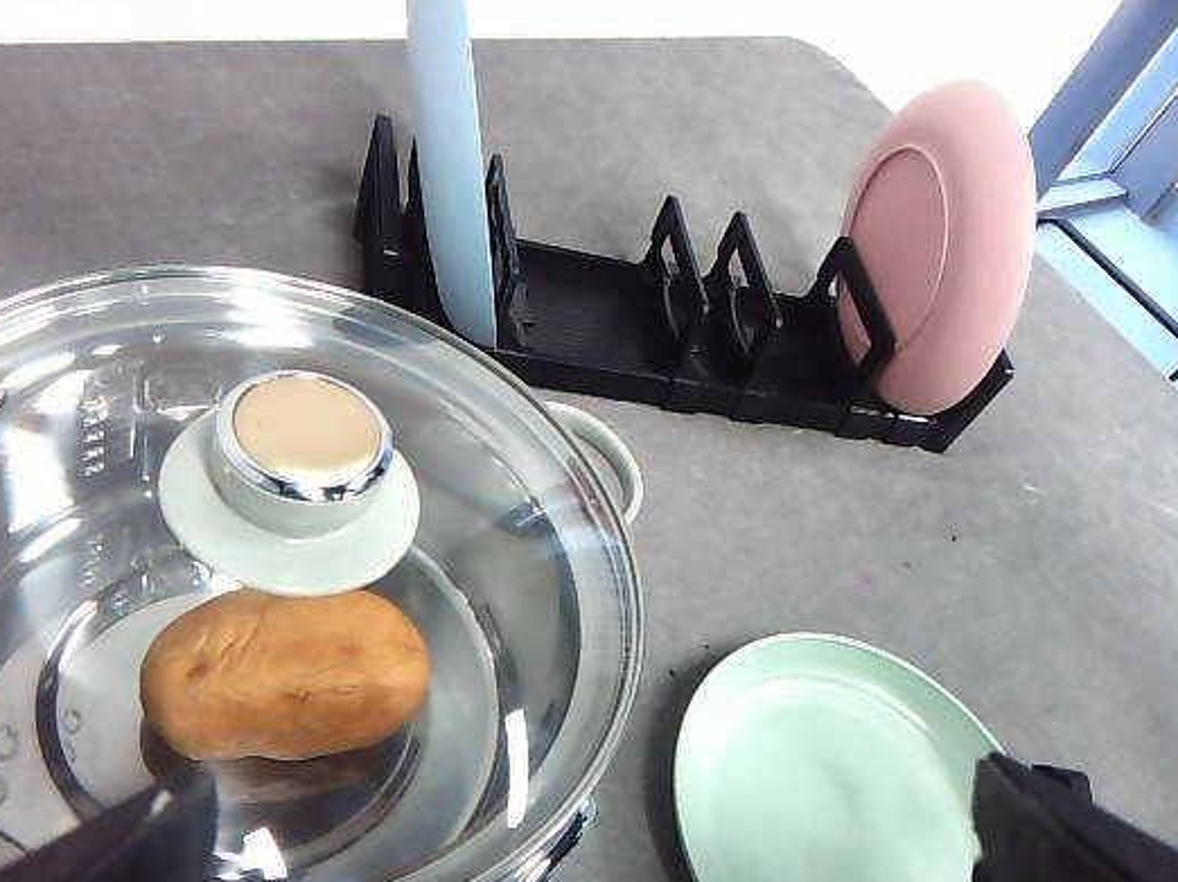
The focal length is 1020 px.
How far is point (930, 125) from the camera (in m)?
0.602
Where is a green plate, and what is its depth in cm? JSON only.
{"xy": [824, 756], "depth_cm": 51.6}
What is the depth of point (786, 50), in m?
1.039
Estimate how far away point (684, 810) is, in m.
0.458
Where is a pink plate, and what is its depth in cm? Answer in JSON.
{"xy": [939, 204], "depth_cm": 58.5}
